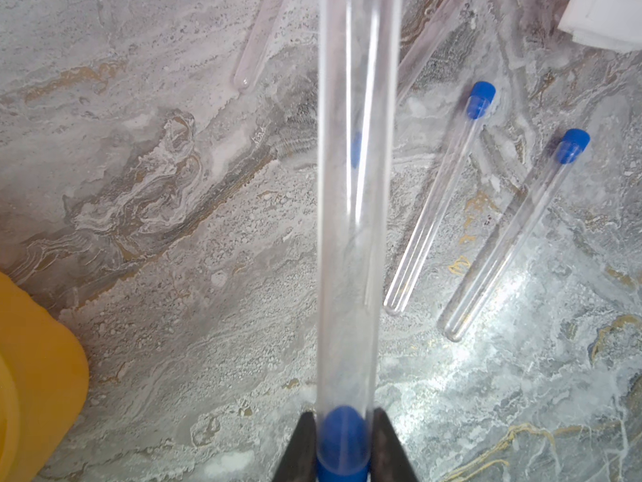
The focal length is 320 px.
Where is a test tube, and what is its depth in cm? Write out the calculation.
Location: (480, 281)
Endpoints: (446, 336), (578, 129)
Size in pixels = √((578 − 446)² + (336 − 129)²) = 246 px
Physical size ≈ 16.0 cm
Distance from the camera = focal length × physical size ÷ size in pixels = 320 × 16.0 ÷ 246 = 20.8 cm
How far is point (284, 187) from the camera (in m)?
0.224
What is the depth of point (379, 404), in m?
0.220
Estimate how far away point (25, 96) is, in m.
0.220
